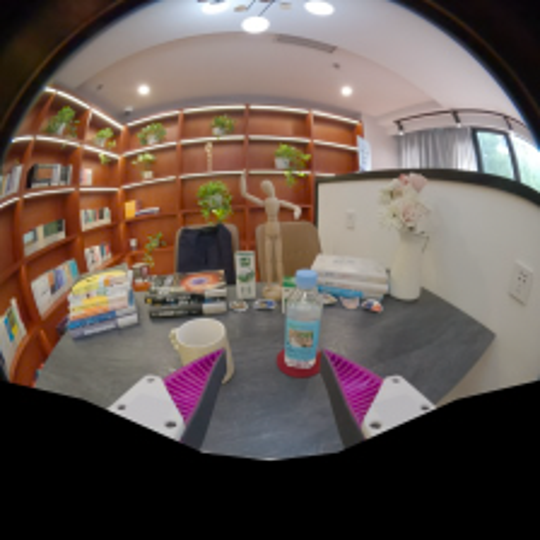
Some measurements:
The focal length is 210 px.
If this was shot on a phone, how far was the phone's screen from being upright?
Approx. 20 degrees
